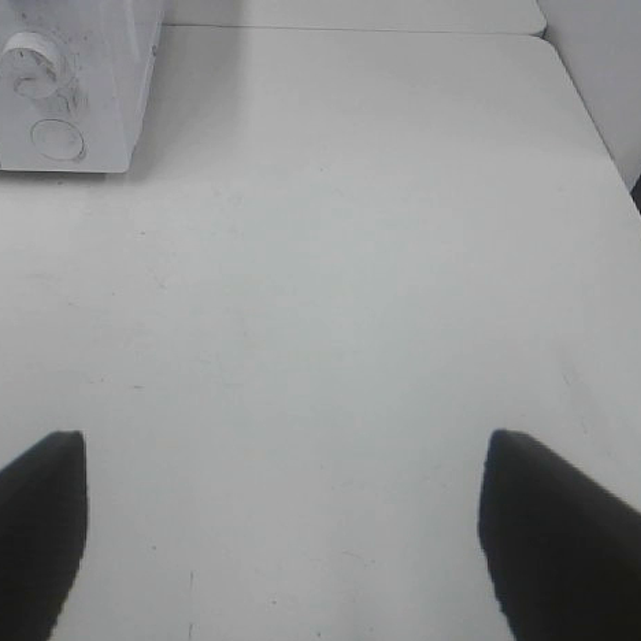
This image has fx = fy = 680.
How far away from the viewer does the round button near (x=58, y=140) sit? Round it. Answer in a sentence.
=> The round button near (x=58, y=140) appears at a camera distance of 19 inches.
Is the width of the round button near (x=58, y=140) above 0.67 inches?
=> Yes
